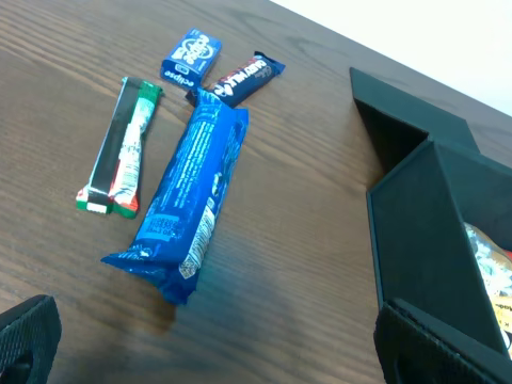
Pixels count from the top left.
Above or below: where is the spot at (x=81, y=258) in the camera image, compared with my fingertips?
In the camera image, the spot at (x=81, y=258) is above the fingertips.
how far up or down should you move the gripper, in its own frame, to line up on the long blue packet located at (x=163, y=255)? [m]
Shift 0.04 m down.
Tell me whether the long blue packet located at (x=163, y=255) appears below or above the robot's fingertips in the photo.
In the photo, the long blue packet located at (x=163, y=255) is above the robot's fingertips.
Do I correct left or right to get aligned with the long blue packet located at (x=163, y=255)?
Going by the photo, left.
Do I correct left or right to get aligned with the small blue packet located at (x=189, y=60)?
Going by the photo, left.
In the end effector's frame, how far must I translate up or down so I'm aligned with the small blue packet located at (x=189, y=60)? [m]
Shift 0.04 m up.
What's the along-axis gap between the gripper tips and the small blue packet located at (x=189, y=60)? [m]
0.28 m along the approach axis.
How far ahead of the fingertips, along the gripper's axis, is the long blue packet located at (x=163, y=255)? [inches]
Looks like 3 in.
